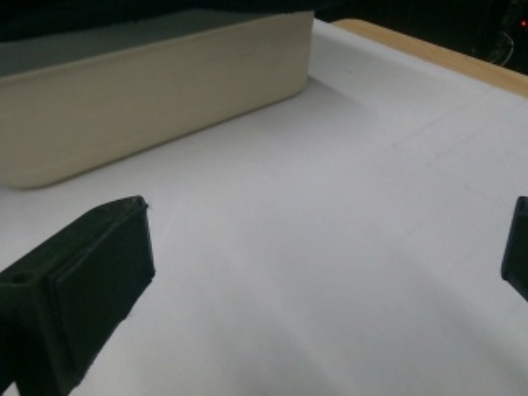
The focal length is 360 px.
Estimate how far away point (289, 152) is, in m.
0.254
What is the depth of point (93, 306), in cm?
6.7
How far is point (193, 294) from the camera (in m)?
0.169
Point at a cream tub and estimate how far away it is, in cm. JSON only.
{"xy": [137, 91], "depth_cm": 22.1}
